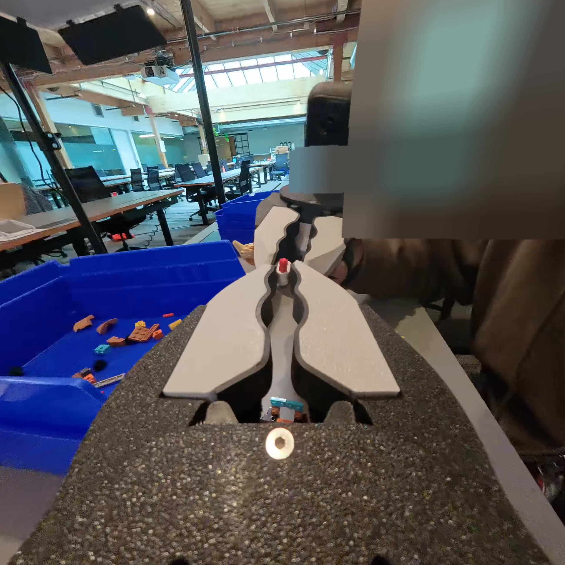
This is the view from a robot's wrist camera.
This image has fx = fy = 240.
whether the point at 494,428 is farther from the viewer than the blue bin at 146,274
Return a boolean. false
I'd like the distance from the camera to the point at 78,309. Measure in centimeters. 37.1
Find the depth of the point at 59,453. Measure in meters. 0.172
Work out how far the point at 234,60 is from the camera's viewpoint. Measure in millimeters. 4958
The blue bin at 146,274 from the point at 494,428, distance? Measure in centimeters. 43.1
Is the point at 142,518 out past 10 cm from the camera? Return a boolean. false
